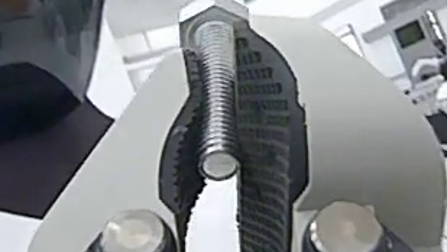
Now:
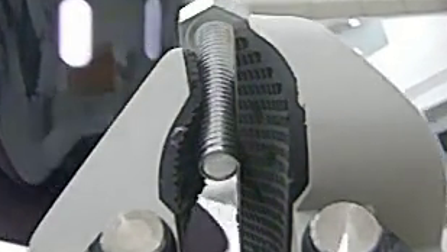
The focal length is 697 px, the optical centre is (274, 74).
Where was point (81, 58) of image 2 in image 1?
out of view
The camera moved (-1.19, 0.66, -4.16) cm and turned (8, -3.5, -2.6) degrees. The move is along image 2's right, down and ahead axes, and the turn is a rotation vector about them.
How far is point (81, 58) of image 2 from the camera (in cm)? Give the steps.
Match in image 1: out of view, so can't triangulate
Depth ≈ 38.4 cm
